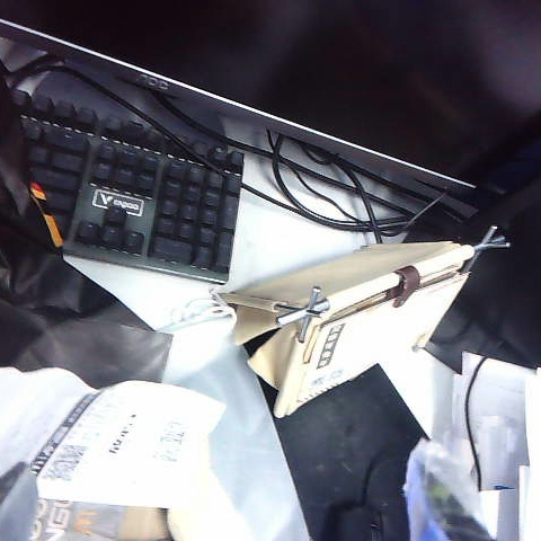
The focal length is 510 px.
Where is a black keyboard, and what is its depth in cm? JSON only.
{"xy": [133, 202], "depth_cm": 47.2}
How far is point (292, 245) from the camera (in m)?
0.564
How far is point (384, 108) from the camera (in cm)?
41.2
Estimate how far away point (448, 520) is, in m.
0.081
